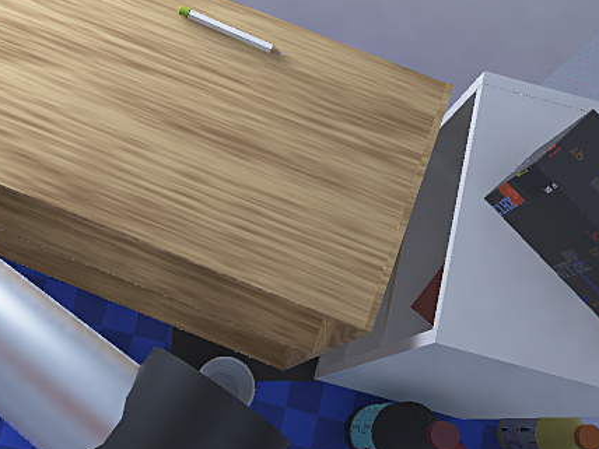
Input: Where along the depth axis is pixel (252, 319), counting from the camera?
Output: about 89.7 cm
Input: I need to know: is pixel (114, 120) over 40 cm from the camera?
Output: yes
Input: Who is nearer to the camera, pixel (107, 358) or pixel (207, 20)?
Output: pixel (107, 358)
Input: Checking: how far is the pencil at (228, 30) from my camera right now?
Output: about 71.0 cm
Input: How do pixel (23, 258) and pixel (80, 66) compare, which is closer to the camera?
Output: pixel (80, 66)
